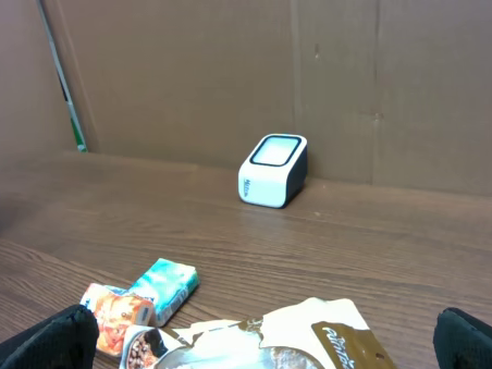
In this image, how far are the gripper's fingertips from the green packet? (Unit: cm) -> 30.8 cm
